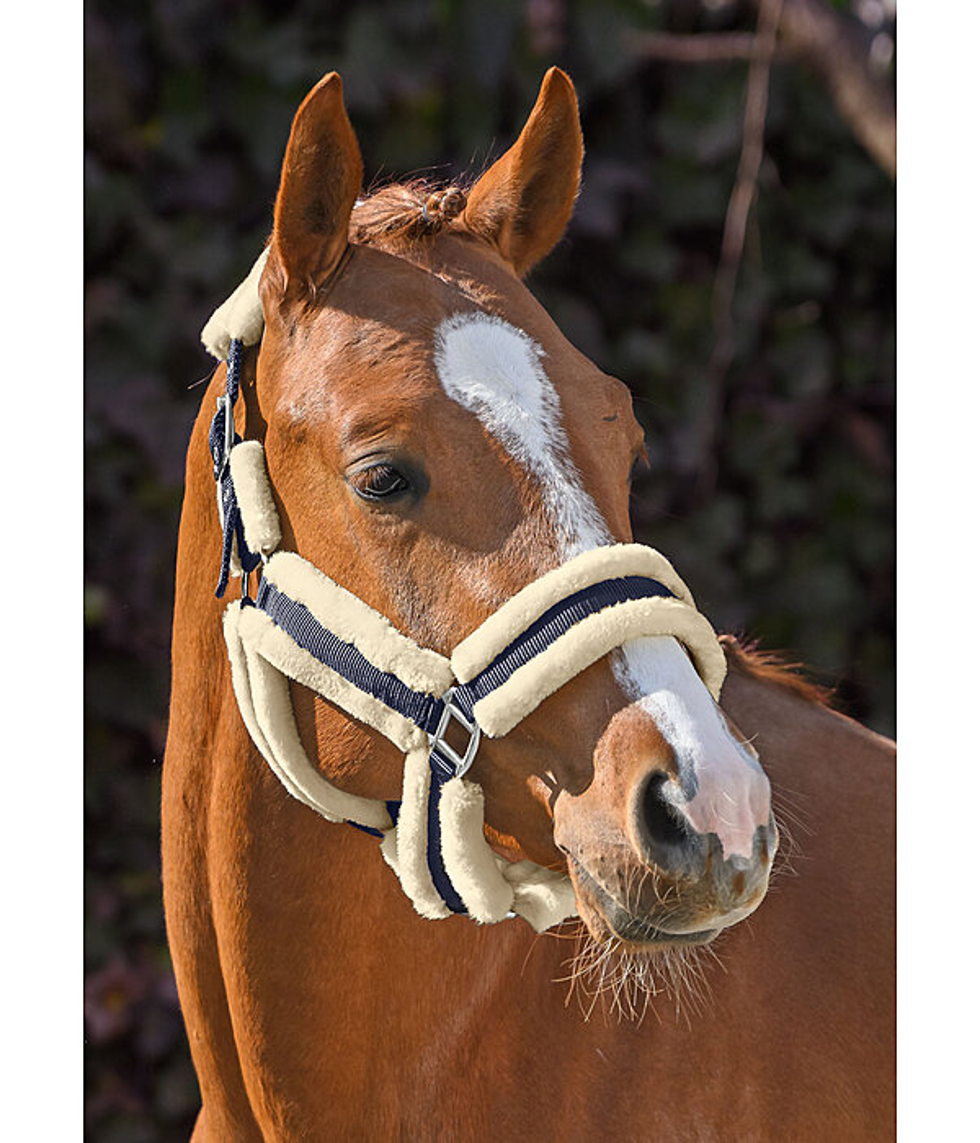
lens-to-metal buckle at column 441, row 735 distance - 1.5 metres
